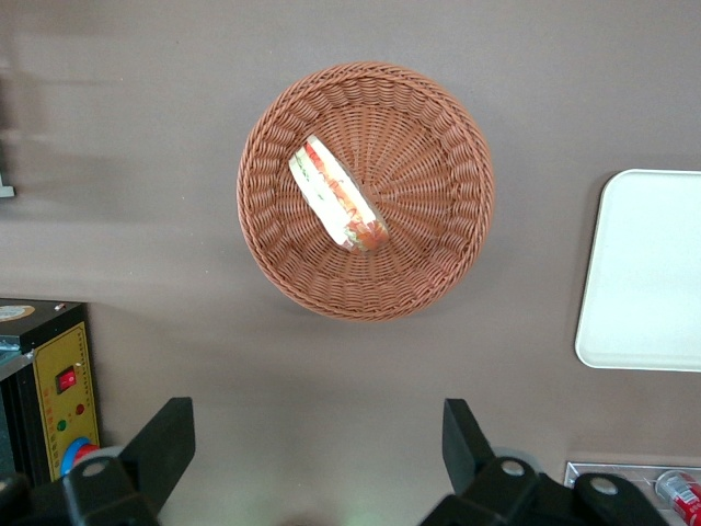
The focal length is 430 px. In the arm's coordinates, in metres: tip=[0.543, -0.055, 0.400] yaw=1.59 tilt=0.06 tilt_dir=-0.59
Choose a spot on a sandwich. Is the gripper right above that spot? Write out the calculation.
Sandwich: at (337, 203)
Spot straight below the gripper: (353, 242)
Error right in the image ≈ -0.012 m
Error up in the image ≈ 0.058 m
Image right, in the arm's axes = (cos(yaw), sin(yaw)) = (cos(1.59), sin(1.59)) = (-0.019, 1.000)
Image up, in the arm's axes = (-sin(yaw), cos(yaw)) = (-1.000, -0.019)
Move = error right × image right + error up × image up = -0.012 × (-0.019, 1.000) + 0.058 × (-1.000, -0.019) = (-0.058, -0.013) m
Goal = tip + move = (0.543, -0.055) + (-0.058, -0.013) = (0.485, -0.068) m
Length of the move = √((-0.058)² + (-0.013)²) = 0.059 m
Lined up (within 0.02 m)? 0.059 ≥ 0.02, so no
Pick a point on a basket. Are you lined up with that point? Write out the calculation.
Basket: at (438, 164)
Spot straight below the gripper: (353, 242)
Error right in the image ≈ 0.105 m
Error up in the image ≈ 0.098 m
Image right, in the arm's axes = (cos(yaw), sin(yaw)) = (cos(1.59), sin(1.59)) = (-0.019, 1.000)
Image up, in the arm's axes = (-sin(yaw), cos(yaw)) = (-1.000, -0.019)
Move = error right × image right + error up × image up = 0.105 × (-0.019, 1.000) + 0.098 × (-1.000, -0.019) = (-0.100, 0.103) m
Goal = tip + move = (0.543, -0.055) + (-0.100, 0.103) = (0.443, 0.048) m
Length of the move = √((-0.100)² + 0.103²) = 0.144 m
Lined up (within 0.02 m)? 0.144 ≥ 0.02, so no
